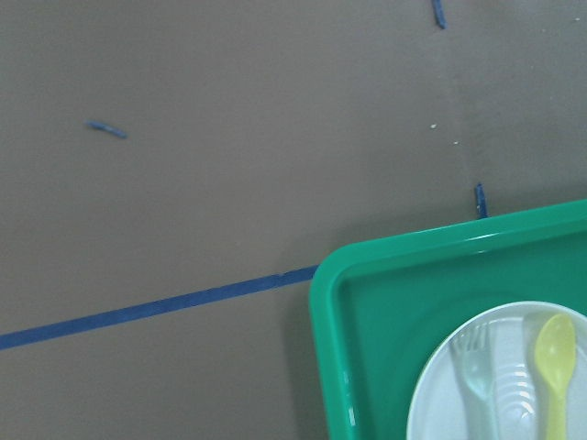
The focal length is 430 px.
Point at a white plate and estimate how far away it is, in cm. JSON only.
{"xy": [437, 417], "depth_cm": 30.1}
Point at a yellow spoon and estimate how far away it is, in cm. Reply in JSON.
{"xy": [555, 353], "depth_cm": 30.7}
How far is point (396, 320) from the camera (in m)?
0.318
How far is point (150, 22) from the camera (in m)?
0.347
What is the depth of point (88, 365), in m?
0.316
